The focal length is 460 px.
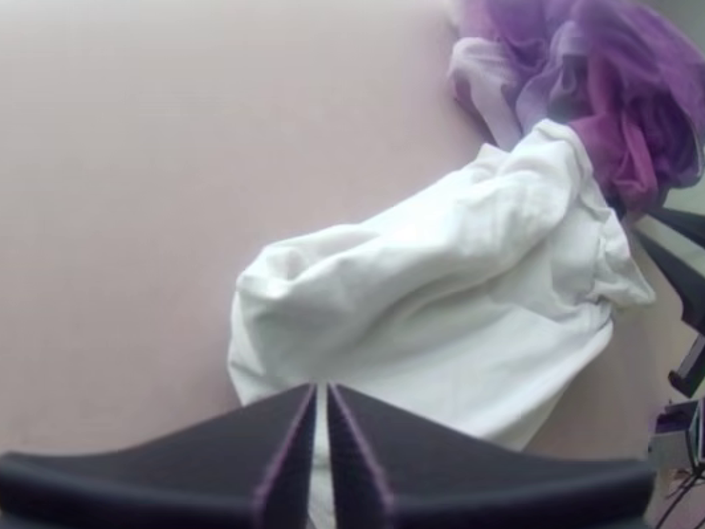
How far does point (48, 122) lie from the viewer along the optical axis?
217 millimetres

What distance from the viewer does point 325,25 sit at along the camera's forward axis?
1.173 ft

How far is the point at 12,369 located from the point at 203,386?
101mm

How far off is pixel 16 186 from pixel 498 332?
293mm

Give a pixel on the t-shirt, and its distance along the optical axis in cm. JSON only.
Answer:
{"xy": [457, 296], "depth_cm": 26.3}

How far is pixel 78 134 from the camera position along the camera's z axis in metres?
0.225

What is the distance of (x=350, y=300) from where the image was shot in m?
0.224

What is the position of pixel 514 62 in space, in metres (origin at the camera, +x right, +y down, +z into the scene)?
(0.151, -0.184, 0.372)

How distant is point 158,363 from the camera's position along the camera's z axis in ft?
0.700

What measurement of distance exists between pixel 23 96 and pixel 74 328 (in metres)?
0.150

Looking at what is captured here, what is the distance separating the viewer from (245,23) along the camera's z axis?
314 millimetres

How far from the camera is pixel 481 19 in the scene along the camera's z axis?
0.389 m

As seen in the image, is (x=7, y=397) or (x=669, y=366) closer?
(x=7, y=397)

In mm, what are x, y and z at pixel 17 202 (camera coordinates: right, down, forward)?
(-179, -35, 196)

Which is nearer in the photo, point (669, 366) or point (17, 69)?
point (17, 69)

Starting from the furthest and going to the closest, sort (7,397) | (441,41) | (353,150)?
(441,41) > (353,150) > (7,397)

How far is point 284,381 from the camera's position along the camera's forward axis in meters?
0.225

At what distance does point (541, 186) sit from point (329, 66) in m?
0.186
